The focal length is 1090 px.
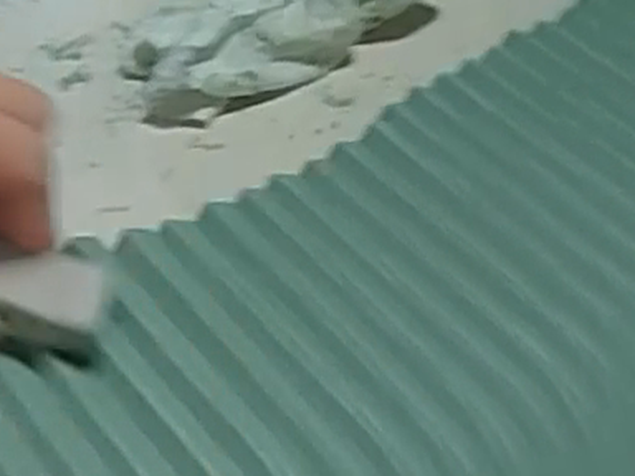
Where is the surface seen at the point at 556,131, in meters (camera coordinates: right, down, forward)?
(0.092, -0.041, 0.424)

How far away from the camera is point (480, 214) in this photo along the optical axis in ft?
1.305

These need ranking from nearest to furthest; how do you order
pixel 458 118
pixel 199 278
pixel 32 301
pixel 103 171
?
pixel 32 301 < pixel 199 278 < pixel 458 118 < pixel 103 171

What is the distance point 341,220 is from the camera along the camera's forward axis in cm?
38.9

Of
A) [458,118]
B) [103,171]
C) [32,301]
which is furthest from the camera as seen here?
[103,171]

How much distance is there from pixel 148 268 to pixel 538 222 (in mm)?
142

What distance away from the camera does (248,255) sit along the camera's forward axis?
375mm

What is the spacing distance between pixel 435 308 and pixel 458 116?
8.6 centimetres

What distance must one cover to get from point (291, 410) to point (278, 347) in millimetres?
22

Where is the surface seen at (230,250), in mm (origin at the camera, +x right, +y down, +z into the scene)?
(-30, 4, 374)

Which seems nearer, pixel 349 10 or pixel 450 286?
pixel 450 286

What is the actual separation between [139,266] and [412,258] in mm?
95

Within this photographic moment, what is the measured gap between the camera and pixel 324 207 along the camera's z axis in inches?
15.39

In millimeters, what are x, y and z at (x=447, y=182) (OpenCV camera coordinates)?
(47, -20, 403)

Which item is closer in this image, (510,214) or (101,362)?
(101,362)

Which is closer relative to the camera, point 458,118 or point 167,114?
point 458,118

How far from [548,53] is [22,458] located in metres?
0.262

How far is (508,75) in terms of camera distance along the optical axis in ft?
1.434

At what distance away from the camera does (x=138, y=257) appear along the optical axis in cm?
36.7

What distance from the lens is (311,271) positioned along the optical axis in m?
0.376

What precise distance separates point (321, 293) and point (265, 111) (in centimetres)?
25.1

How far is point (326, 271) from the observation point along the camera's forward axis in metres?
0.376

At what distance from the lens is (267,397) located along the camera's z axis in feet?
1.137
